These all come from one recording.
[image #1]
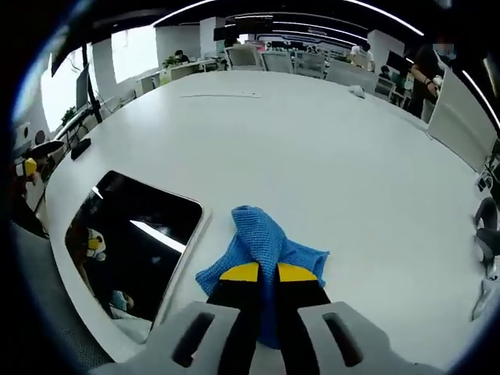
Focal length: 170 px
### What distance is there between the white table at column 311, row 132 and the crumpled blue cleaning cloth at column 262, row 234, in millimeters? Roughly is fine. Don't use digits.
two hundred thirty-nine millimetres

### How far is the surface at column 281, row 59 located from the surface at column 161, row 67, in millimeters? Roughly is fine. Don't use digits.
three thousand six hundred thirty-five millimetres

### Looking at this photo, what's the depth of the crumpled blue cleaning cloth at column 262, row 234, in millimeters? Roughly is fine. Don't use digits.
one hundred four millimetres

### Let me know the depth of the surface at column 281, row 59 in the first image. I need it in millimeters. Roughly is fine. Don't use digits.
one thousand two hundred sixty-three millimetres

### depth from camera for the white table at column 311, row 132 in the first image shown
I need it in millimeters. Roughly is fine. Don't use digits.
two hundred seventy-eight millimetres

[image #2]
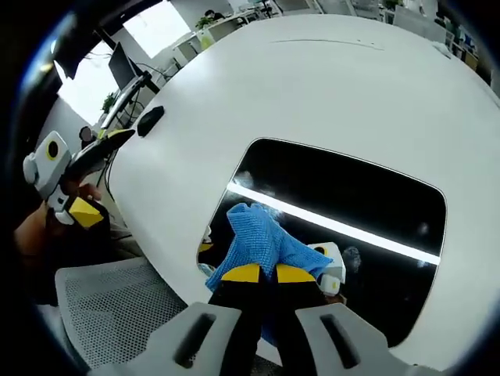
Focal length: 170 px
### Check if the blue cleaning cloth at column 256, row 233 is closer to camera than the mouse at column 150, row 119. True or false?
true

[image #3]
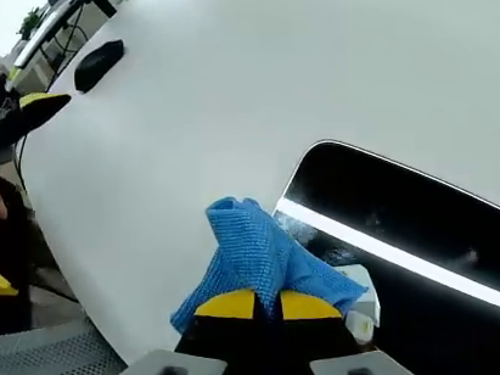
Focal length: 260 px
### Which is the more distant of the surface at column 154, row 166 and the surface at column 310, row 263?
the surface at column 154, row 166

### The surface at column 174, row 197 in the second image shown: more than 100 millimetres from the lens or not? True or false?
true

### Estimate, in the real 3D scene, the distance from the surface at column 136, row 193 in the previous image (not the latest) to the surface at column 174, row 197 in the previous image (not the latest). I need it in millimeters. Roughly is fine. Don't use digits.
one hundred thirty-six millimetres

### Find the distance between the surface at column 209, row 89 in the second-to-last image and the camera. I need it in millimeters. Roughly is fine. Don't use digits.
three hundred seven millimetres

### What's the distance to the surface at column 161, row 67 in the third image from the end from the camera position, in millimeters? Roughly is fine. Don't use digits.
two thousand eight hundred twenty-six millimetres

